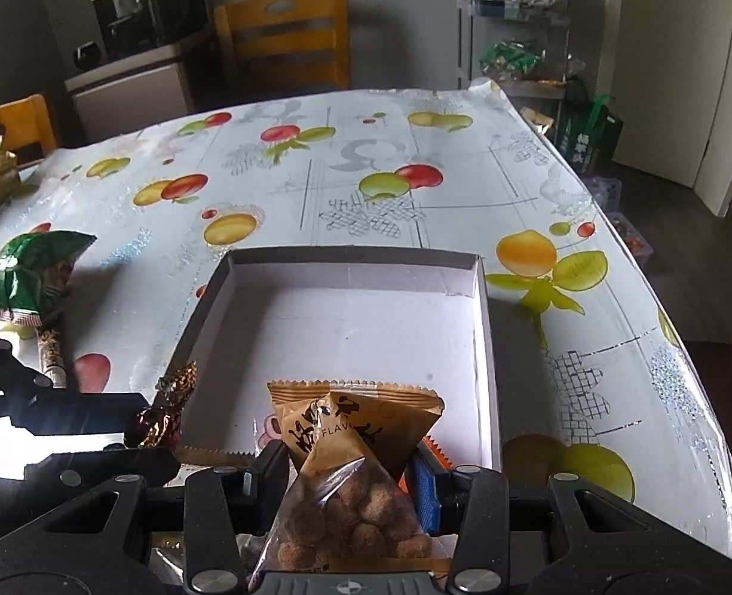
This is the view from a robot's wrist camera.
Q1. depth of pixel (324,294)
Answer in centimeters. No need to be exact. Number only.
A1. 34

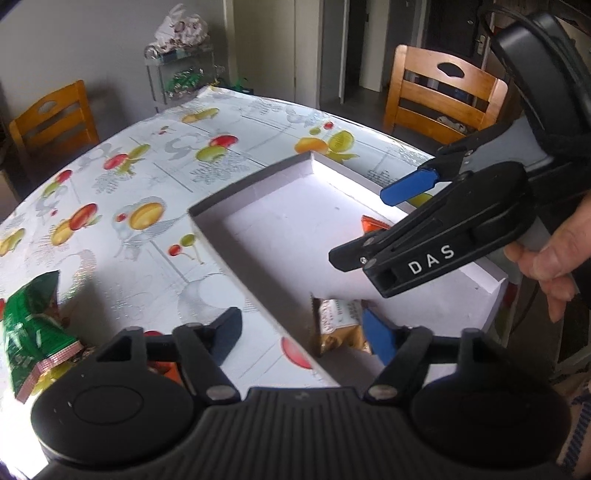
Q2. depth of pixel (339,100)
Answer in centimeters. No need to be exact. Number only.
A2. 260

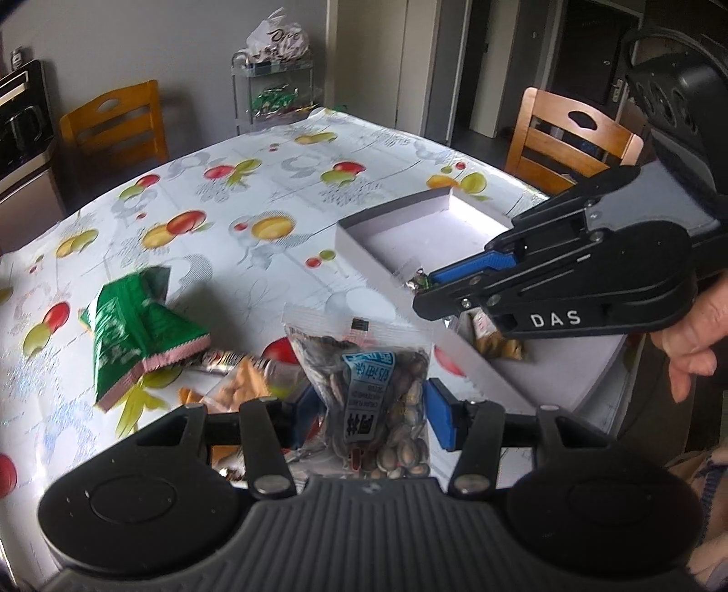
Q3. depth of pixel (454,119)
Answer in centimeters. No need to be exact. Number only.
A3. 256

